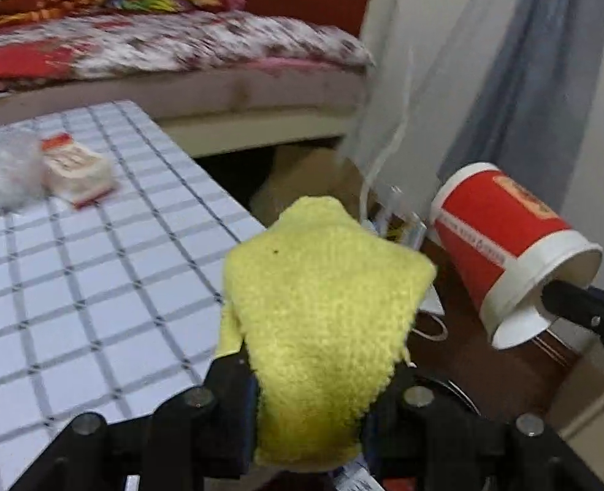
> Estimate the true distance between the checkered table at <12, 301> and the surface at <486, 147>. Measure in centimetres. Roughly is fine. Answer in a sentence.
The 3D distance between the checkered table at <12, 301> and the surface at <486, 147> comes to 83 cm.
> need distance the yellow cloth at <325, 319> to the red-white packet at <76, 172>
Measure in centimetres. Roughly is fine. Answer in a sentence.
The distance from the yellow cloth at <325, 319> to the red-white packet at <76, 172> is 29 cm.
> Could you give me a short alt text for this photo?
A gripper holds up a cloth beside a checkered table, with a paper cup on the right and a bed in the background.
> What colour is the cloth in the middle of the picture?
The cloth is yellow.
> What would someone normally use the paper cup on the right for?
Holding drinks
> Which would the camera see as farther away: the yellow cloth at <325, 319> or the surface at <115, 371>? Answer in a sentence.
Measured from the camera, the farther of the yellow cloth at <325, 319> and the surface at <115, 371> is the surface at <115, 371>.
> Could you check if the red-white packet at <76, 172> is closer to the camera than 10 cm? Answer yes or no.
no
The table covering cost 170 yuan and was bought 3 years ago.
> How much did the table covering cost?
The table covering cost 170 yuan.
